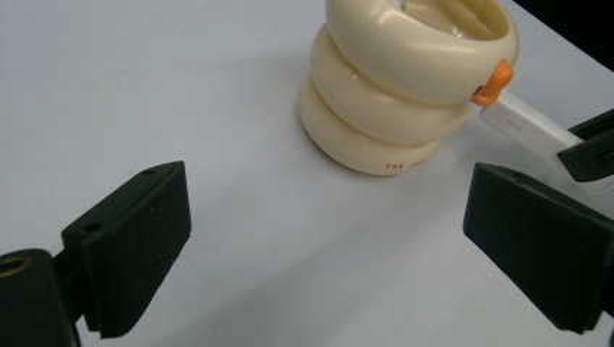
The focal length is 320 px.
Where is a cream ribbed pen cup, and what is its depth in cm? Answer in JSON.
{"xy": [410, 57], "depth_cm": 13.6}
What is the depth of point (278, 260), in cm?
16.3
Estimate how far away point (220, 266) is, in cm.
15.5
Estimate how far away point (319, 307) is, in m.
0.156
